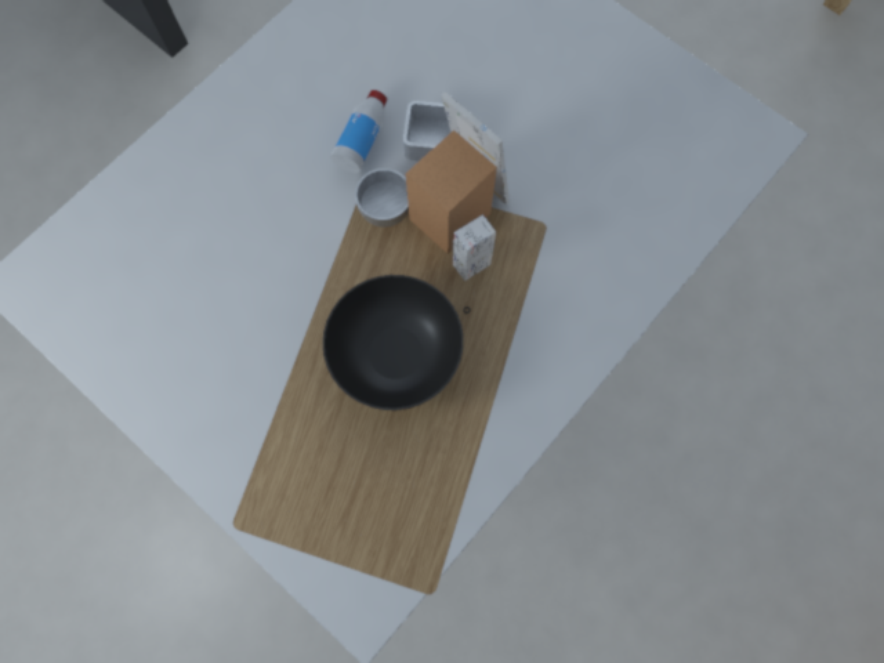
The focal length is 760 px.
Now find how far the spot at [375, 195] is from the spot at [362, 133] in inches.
3.7 inches
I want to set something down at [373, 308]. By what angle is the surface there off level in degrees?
45°
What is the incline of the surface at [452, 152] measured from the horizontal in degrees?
0°
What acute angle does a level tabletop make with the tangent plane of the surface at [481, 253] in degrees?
90°
